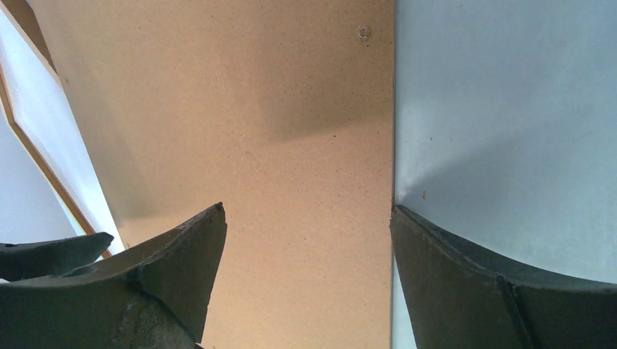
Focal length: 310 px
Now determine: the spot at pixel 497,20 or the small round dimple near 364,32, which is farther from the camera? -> The small round dimple near 364,32
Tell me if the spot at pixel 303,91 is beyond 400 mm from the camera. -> No
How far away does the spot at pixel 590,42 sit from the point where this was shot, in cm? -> 8.8 cm
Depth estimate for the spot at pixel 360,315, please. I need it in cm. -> 19.2 cm
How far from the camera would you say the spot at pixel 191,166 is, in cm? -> 22.5 cm
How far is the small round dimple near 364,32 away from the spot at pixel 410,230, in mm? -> 79 mm
